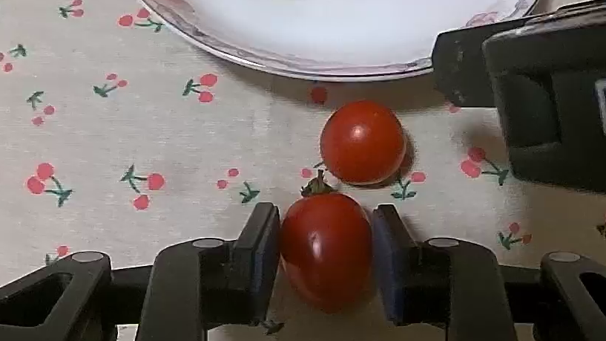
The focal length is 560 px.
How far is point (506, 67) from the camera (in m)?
0.071
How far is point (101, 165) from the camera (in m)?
0.191
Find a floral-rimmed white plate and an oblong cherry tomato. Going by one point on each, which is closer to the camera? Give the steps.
Floral-rimmed white plate: at (366, 23), depth ≈ 22.4 cm
Oblong cherry tomato: at (324, 227), depth ≈ 14.7 cm
Depths: 14.7 < 22.4
Answer: oblong cherry tomato
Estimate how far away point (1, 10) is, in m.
0.220
